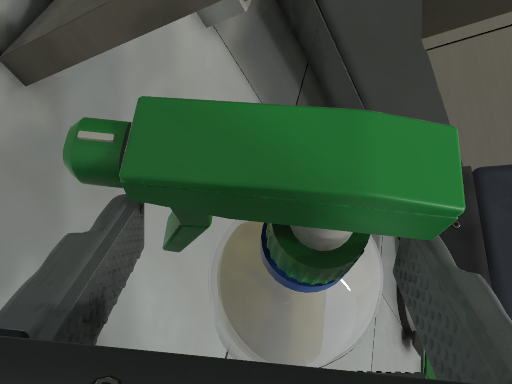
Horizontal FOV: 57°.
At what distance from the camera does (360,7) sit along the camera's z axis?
1.030m

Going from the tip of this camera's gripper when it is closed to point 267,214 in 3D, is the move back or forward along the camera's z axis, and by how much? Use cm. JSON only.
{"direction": "back", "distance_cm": 4.0}

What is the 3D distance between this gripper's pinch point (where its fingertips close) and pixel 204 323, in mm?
547

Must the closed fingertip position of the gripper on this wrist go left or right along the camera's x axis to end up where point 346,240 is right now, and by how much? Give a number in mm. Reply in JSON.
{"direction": "right", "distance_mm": 23}

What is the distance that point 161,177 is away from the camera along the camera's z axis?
11.1 centimetres

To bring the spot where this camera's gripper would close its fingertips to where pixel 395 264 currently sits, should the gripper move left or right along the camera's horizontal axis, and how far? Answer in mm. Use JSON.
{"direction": "right", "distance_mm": 43}

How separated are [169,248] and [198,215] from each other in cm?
3.8

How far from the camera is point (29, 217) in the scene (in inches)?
18.55

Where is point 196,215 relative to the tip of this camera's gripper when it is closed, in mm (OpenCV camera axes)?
(-23, -8, -21)

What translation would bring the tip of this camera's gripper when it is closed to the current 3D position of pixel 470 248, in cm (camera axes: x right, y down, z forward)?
(9.1, 1.1, 5.0)

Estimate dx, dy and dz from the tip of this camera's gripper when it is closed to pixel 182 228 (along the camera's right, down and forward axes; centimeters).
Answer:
(-2.9, -0.3, -1.0)

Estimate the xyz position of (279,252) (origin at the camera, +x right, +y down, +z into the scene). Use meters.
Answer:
(0.008, 0.020, 0.155)

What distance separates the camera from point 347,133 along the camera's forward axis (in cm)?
11.4

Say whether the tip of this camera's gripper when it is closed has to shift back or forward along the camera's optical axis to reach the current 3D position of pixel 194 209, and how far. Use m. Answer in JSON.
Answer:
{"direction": "back", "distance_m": 0.039}

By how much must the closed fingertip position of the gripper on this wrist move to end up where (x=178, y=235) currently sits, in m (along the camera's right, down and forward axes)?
(-0.031, 0.000, -0.003)

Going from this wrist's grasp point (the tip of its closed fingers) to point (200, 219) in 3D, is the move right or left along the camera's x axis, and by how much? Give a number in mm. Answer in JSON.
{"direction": "left", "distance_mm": 22}

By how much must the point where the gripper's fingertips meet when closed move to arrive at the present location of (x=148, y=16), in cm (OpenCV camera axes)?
(-9.3, -15.8, 22.5)

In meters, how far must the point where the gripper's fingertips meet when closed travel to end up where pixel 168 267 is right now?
0.490
